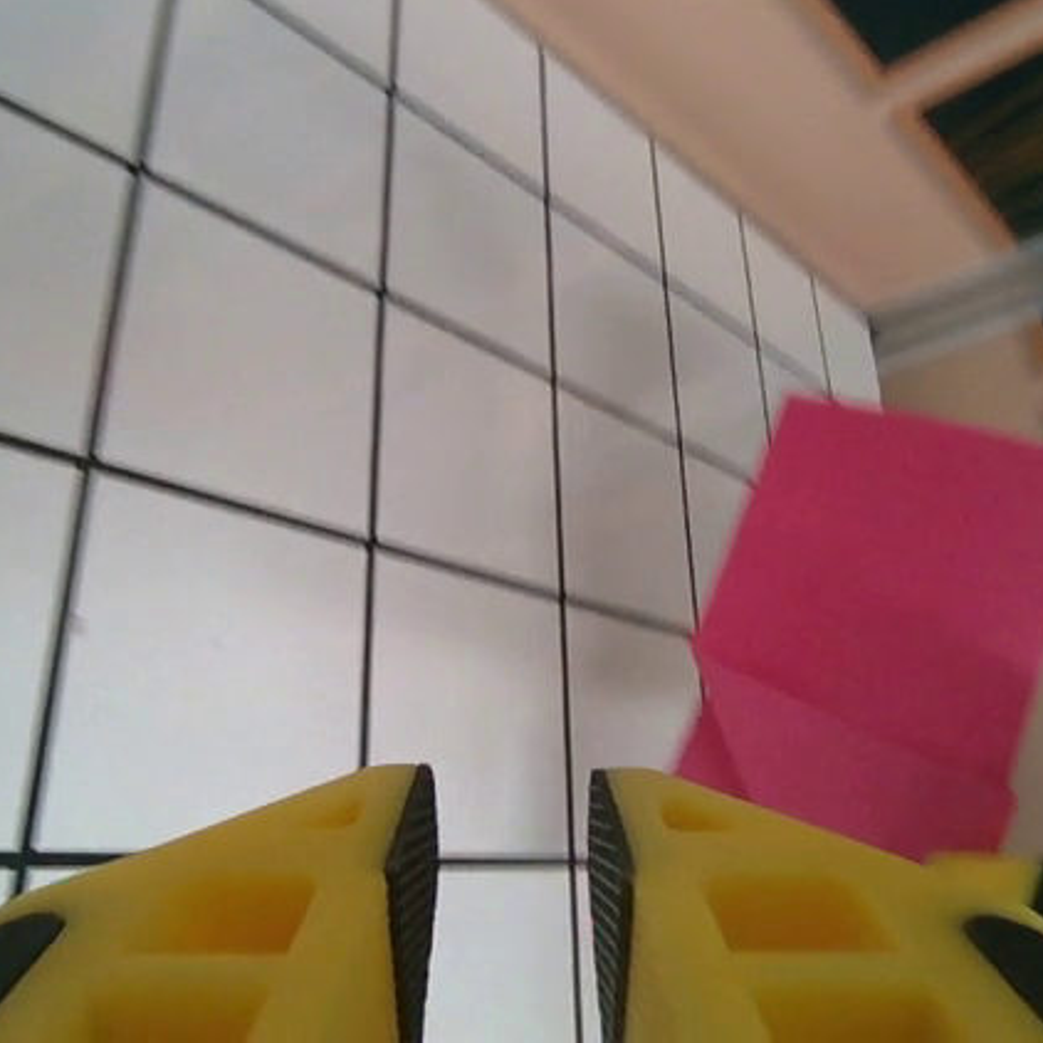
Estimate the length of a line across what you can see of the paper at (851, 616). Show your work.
True size ≈ 9.3 cm
Edges: (718, 581), (1038, 666)
Apparent size = √((1038 − 718)² + (666 − 581)²) = 331 px
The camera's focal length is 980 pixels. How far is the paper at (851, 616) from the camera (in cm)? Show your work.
Distance from the camera = focal length × true size / apparent size = 980 × 9.3 / 331 = 27.5 cm
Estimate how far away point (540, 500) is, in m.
0.406
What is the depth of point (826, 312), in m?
0.721
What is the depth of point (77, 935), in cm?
6.3
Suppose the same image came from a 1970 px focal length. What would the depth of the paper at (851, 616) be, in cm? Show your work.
Distance from the camera = focal length × true size / apparent size = 1970 × 9.3 / 331 = 55.4 cm
